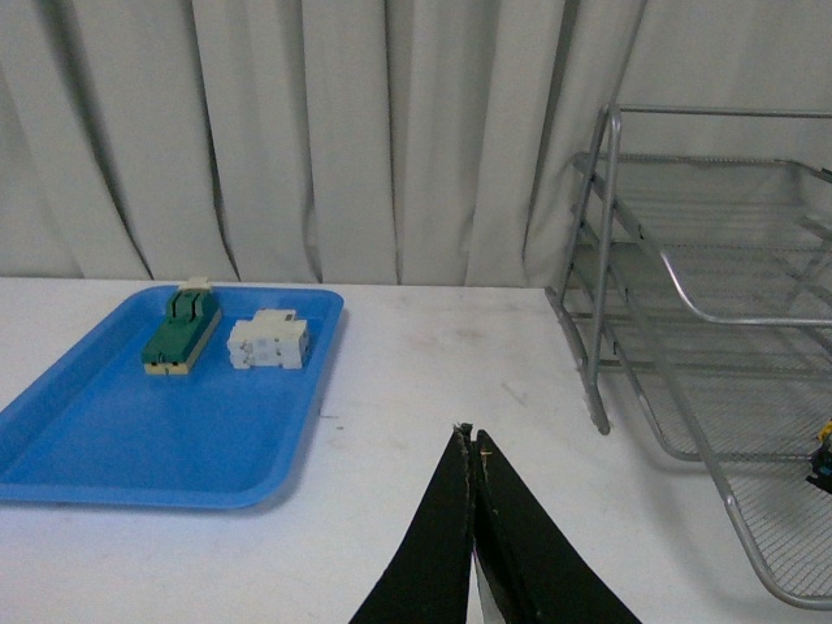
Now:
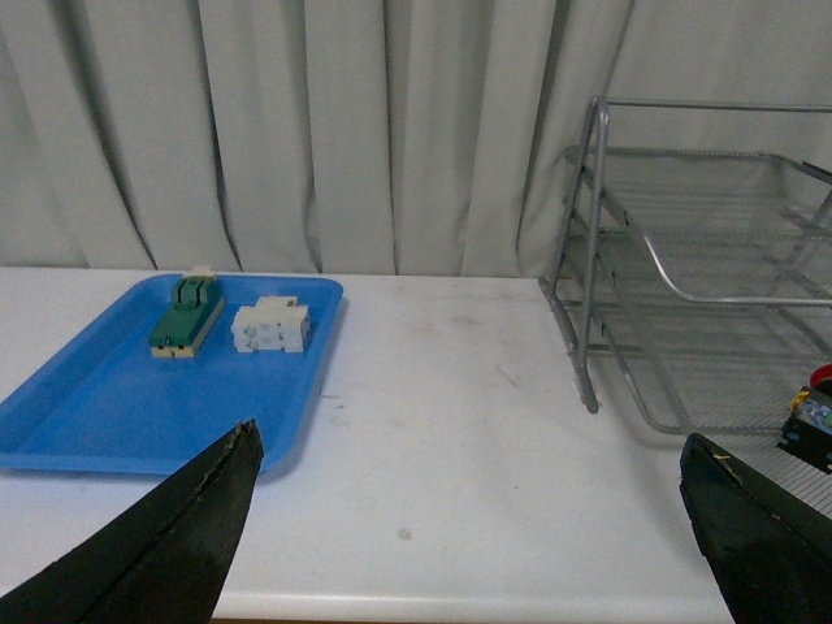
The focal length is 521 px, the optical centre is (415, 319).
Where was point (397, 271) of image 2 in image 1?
[399, 281]
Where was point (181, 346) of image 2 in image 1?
[175, 363]
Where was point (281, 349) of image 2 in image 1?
[279, 365]
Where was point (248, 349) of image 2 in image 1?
[245, 365]
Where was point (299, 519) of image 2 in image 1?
[296, 552]
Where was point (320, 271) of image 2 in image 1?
[320, 281]
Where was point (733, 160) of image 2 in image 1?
[748, 167]
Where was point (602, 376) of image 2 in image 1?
[613, 393]
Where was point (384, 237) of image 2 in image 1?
[385, 246]
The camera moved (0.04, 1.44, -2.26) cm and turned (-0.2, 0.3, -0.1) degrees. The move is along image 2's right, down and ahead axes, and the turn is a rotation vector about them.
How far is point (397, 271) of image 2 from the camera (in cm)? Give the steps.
In image 1: (399, 281)
Lens distortion: small
Without the rotation = (399, 281) rotated by (0.2, -0.3, 0.1) degrees = (396, 279)
Shift in y = 279 - 271 = 8 px, too small to triangulate
Depth ~ 75.7 cm
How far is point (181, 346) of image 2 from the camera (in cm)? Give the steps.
In image 1: (175, 363)
Lens distortion: small
Without the rotation = (175, 363) rotated by (0.2, -0.3, 0.1) degrees = (172, 361)
Shift in y = 361 - 346 = 15 px
Pixels from centre = 361 - 319 = 42 px
Depth = (focal length * move down - pixels from centre * move ahead) / shift = (521 * 1.44 - 42 * (-2.26)) / 15 = (750.24 - (-94.92)) / 15 = 845.16 / 15 = 56.3 cm
